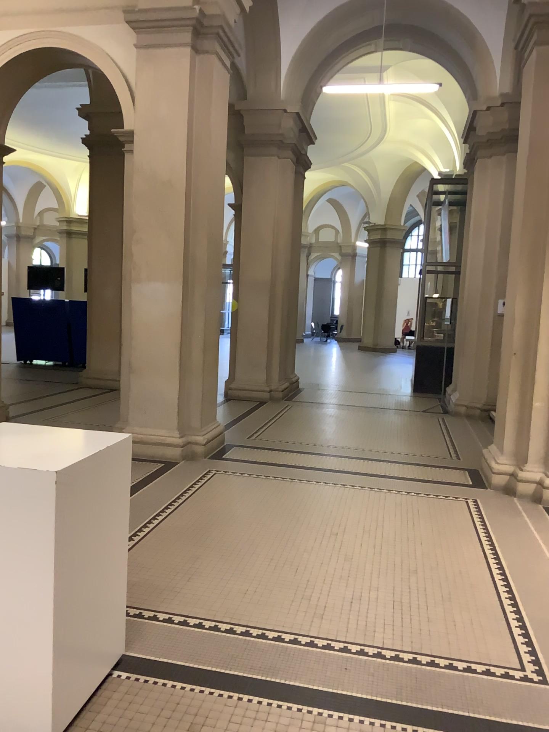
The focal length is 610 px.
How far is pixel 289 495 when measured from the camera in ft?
16.3

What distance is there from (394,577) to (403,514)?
1.10m

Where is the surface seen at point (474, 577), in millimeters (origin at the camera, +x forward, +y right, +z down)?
(3621, 1195, 1304)

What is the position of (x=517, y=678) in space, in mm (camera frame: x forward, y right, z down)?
(2650, 1061, 1390)

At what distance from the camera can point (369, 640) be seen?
2877 millimetres

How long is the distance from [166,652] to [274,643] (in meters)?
0.50

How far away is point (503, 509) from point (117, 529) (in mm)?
3424

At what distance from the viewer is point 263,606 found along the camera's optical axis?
124 inches

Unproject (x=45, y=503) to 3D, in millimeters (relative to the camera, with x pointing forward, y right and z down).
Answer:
(2010, -750, 479)

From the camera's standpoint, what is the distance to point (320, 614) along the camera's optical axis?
309cm

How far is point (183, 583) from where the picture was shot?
335cm

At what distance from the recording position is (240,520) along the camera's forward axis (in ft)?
14.3

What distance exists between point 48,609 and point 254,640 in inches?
45.0

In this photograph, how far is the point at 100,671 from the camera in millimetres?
2457

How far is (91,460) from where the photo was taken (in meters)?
2.27

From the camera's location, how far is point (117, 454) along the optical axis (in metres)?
2.49
